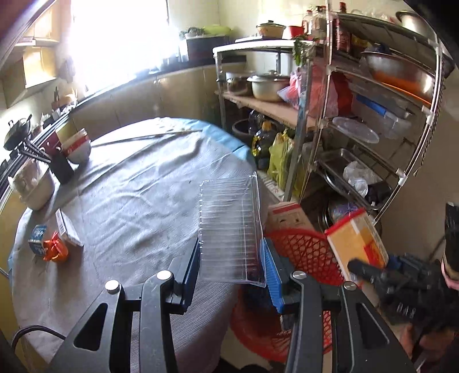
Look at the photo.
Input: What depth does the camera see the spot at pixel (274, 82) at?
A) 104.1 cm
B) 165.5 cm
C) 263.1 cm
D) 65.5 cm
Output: D)
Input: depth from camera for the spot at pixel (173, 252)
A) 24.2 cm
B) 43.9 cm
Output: A)
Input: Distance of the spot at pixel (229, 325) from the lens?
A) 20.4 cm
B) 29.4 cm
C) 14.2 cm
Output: A)
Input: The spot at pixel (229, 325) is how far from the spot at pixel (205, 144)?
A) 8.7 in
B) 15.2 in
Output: B)
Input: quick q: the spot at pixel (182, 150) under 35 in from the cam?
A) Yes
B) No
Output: A)
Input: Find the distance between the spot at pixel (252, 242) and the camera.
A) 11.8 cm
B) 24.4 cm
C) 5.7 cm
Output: A)
